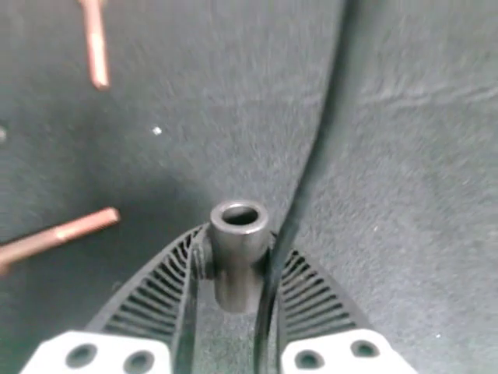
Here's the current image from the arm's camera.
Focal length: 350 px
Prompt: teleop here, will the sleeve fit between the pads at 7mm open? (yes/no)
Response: No

